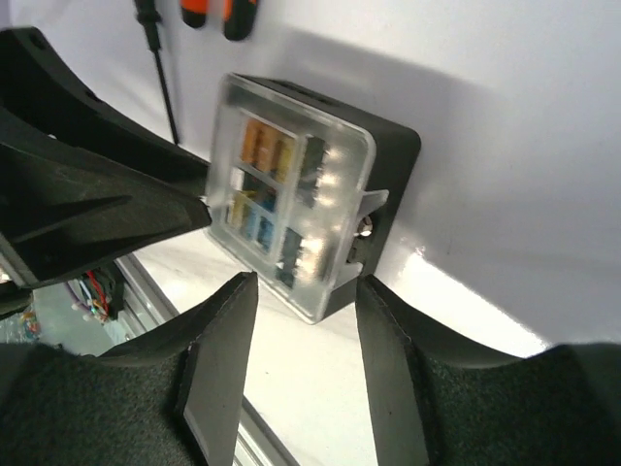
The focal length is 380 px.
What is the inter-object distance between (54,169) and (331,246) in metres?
0.117

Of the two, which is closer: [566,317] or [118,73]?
[566,317]

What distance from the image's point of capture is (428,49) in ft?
0.467

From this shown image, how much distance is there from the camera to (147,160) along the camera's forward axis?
7.96 inches

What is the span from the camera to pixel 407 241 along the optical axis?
0.543 feet

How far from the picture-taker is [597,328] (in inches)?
4.86

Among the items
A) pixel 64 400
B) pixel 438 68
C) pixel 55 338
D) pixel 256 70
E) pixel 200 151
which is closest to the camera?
pixel 64 400

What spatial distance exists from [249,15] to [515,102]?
138mm

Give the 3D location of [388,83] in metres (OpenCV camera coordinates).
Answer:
(0.031, -0.062, 0.156)

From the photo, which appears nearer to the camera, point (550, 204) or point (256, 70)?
point (550, 204)

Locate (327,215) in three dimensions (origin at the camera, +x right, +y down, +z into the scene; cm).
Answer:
(0.5, -0.8, 14.2)

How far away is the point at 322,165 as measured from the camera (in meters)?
0.139

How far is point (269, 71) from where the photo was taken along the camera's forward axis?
0.659ft

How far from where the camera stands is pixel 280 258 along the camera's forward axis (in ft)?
0.536

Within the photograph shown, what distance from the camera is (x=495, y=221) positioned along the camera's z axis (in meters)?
0.139

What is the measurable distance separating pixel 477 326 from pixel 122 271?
0.383 m

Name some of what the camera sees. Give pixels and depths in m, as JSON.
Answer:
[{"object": "fuse box", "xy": [306, 198], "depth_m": 0.148}]

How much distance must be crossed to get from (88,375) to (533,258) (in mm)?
136
